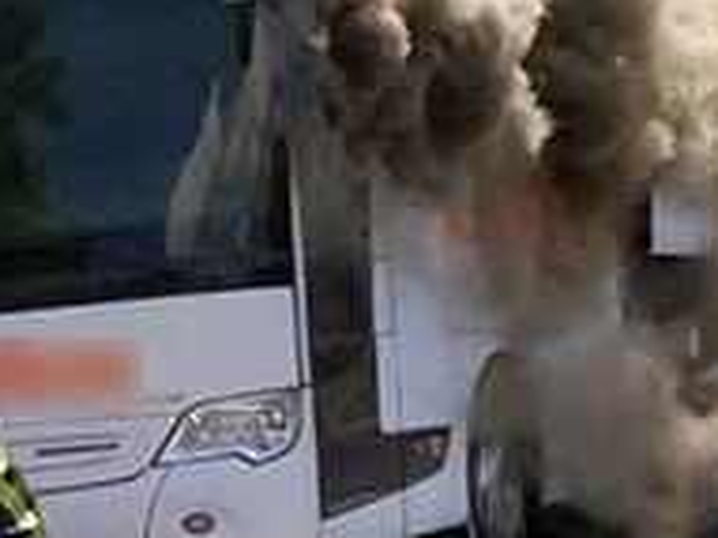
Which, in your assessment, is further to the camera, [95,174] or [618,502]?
[618,502]

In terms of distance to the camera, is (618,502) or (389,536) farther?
(618,502)

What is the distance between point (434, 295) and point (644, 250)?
2.37m

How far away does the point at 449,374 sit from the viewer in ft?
28.1

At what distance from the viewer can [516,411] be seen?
934 centimetres

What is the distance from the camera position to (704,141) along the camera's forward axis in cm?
1044

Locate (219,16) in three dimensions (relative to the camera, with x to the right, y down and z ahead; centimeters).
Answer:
(-48, -86, 730)

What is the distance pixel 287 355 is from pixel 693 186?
4.18m

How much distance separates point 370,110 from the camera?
7767 millimetres

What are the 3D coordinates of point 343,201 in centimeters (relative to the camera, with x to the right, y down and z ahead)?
(-6, -24, 773)

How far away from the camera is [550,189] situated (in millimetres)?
9635

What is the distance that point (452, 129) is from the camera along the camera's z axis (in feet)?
27.3

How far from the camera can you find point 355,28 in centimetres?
757

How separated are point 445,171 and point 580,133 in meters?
1.25

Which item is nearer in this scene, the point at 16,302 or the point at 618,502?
the point at 16,302

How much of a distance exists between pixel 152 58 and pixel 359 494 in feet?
5.65

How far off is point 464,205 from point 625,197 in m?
1.40

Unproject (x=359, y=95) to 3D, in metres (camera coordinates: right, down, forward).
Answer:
(0.00, -0.62, 7.67)

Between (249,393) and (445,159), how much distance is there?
1.53m

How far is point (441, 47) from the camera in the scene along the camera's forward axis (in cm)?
806

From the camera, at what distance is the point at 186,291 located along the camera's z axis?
727 cm
